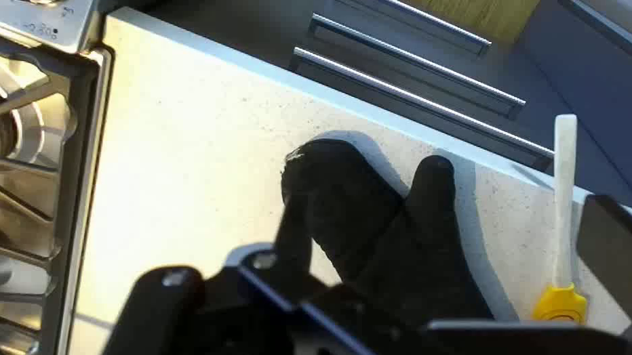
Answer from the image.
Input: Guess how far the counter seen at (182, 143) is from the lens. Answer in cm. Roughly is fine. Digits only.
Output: 54
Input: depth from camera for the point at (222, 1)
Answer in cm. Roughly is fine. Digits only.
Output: 69
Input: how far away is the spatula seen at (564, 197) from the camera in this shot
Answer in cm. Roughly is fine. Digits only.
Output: 50
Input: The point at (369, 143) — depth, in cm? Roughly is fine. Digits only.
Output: 51
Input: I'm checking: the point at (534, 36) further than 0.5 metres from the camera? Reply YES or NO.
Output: YES
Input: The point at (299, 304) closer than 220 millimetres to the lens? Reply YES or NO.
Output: YES
